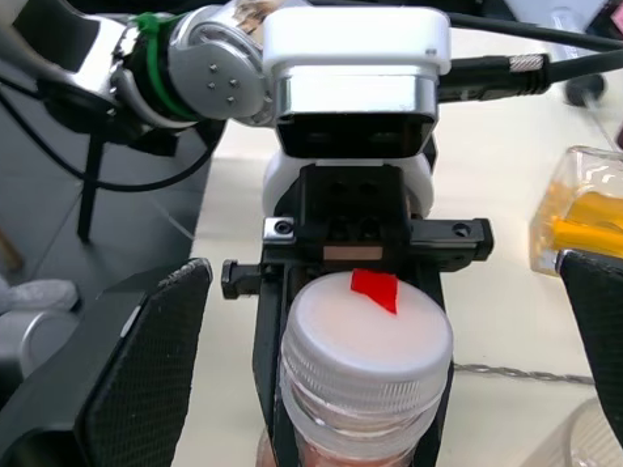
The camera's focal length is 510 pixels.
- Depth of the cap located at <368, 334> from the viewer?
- Somewhere near 10 cm.
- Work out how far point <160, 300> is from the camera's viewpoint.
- 8 cm or so.
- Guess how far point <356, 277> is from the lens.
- Somewhere near 11 cm.
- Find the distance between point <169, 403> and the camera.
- 8 cm, roughly.
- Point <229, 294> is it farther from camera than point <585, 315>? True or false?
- true
